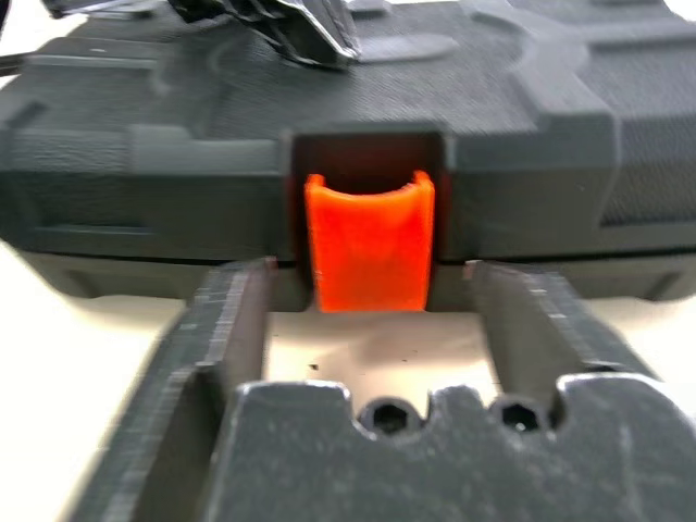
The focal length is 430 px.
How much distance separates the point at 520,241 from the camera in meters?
0.105

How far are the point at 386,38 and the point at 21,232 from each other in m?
0.125

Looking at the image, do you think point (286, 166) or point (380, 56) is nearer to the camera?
point (286, 166)

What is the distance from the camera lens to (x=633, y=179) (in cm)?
9.5

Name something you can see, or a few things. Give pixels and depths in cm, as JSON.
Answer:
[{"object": "small orange latch", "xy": [368, 240], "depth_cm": 9.8}]

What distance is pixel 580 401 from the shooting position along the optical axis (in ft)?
0.168

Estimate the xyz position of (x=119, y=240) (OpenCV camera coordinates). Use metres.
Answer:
(-0.060, -0.004, 0.113)

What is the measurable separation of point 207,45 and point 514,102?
10.5 centimetres

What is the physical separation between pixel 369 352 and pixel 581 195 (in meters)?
0.071

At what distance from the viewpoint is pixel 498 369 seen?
0.097 meters

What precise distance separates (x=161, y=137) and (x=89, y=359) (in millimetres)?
76

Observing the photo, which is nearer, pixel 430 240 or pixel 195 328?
pixel 195 328

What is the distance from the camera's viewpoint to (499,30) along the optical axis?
141 mm

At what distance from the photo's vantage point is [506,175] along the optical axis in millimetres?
93

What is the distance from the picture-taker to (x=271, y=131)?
0.101 metres

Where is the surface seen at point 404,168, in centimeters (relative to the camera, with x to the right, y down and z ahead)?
(1.4, -2.1, 10.1)

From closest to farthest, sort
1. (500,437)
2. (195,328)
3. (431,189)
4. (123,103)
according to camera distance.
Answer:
(500,437)
(195,328)
(431,189)
(123,103)

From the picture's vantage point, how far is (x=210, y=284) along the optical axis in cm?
9.2
